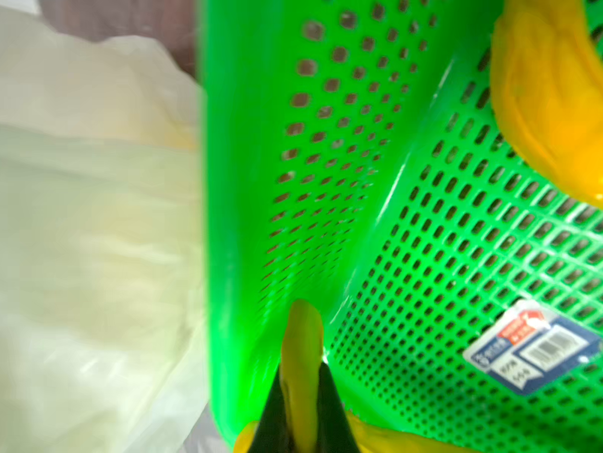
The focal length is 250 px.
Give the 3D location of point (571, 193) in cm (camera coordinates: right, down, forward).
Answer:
(9.0, -1.0, 8.5)

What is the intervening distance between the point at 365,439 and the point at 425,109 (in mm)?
140

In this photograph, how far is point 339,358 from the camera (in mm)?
231

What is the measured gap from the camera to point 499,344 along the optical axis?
142mm

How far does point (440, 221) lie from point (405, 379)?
127 millimetres

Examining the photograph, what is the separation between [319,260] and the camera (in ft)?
0.446

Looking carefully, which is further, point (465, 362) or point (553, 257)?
point (465, 362)

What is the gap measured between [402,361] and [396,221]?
0.348 ft

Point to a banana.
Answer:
(302, 337)

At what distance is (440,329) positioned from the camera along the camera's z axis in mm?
160

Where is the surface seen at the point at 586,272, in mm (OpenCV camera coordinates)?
(123, 18, 109)

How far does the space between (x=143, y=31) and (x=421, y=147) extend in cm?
24.4

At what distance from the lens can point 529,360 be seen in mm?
136

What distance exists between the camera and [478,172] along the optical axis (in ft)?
0.386

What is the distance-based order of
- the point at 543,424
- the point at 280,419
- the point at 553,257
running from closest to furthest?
the point at 280,419, the point at 553,257, the point at 543,424

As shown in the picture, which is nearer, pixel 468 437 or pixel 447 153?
pixel 447 153

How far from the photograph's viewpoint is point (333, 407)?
0.232 feet

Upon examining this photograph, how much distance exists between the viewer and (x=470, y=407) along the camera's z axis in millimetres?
169
